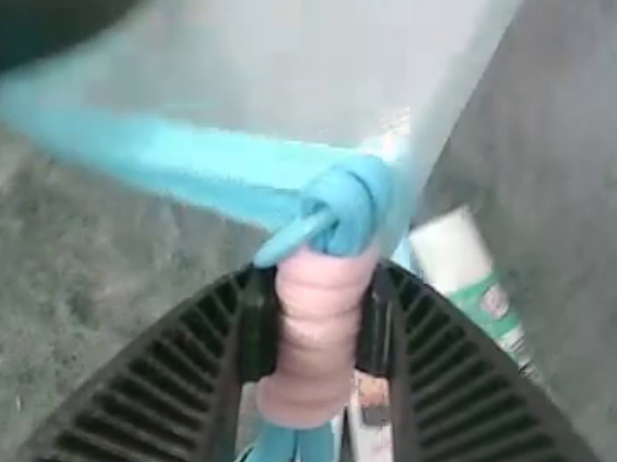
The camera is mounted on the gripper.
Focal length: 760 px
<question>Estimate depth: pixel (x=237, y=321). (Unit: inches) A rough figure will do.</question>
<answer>That's 5 in.</answer>
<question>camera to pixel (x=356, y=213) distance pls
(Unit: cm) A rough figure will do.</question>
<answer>Depth: 12 cm.</answer>
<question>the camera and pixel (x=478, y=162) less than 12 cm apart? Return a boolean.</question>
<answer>false</answer>
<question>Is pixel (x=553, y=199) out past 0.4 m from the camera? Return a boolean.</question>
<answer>false</answer>
